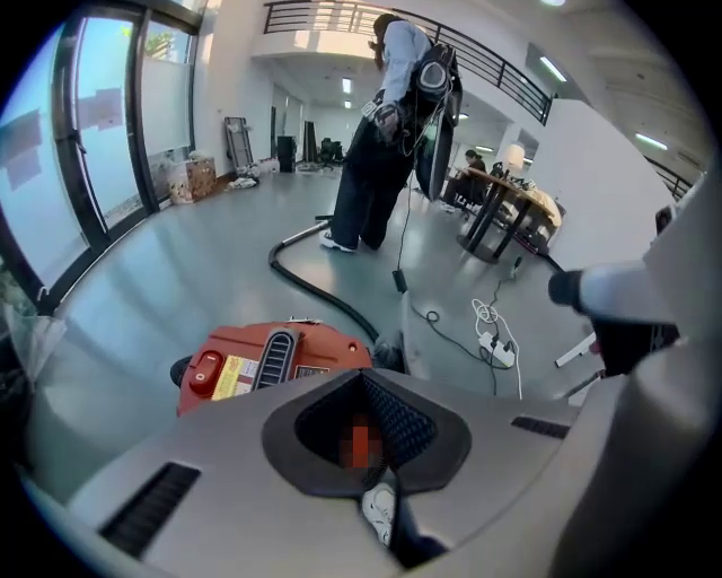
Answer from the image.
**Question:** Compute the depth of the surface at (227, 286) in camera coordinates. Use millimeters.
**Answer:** Depth: 752 mm.

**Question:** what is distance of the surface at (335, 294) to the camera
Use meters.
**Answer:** Depth: 0.859 m.

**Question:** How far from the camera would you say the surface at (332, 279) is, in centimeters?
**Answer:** I'd say 92.9 cm.

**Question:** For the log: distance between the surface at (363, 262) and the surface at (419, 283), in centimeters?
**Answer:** 38.0 cm

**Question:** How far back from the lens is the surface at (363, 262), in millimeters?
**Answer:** Maybe 1101 mm.

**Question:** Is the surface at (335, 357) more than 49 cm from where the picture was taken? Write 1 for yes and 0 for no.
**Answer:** 0

